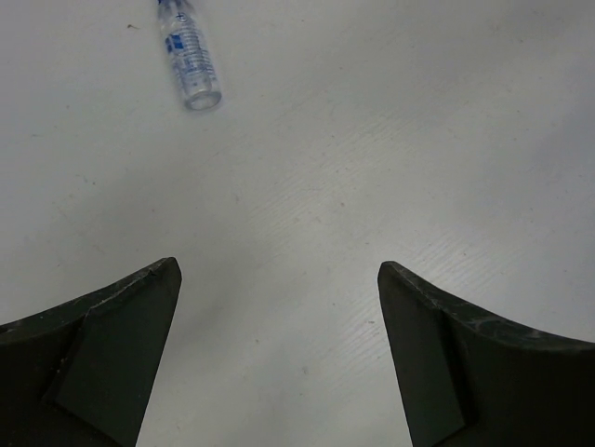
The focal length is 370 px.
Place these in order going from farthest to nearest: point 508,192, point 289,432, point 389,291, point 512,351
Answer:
point 508,192 > point 289,432 > point 389,291 > point 512,351

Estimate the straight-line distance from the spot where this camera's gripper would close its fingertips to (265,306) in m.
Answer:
0.158

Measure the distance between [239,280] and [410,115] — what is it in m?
0.203

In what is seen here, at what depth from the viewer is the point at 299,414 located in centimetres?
29.2

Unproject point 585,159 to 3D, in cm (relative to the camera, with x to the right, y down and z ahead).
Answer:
(25.6, -5.8, 31.4)

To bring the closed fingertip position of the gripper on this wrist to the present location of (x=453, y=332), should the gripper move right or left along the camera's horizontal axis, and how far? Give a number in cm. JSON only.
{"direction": "right", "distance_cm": 4.2}

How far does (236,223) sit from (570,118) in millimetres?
305

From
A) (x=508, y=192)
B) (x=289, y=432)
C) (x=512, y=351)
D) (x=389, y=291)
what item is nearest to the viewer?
(x=512, y=351)

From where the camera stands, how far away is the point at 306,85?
316 millimetres

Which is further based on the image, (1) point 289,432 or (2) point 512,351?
(1) point 289,432

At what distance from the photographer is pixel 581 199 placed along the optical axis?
311 mm

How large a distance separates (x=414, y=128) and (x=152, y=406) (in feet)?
1.038

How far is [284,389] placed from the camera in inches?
11.54

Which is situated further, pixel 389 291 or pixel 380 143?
pixel 380 143

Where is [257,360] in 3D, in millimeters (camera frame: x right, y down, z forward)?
(-27, 108, 295)

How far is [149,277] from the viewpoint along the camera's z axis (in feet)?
0.395

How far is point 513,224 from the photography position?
308 mm

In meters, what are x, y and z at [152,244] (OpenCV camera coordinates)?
(-0.115, 0.014, 0.302)

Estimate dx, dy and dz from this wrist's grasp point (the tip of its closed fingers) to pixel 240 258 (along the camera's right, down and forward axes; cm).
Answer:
(-3.6, 0.9, 15.2)

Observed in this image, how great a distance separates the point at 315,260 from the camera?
0.303m

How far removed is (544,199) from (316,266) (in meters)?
0.205

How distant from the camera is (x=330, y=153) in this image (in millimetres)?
311

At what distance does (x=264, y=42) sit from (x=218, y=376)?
286mm

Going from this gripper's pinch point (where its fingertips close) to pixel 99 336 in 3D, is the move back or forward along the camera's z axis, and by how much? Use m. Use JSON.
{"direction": "back", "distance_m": 0.059}

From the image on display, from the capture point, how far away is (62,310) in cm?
9.1

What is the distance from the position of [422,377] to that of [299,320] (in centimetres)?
20.2
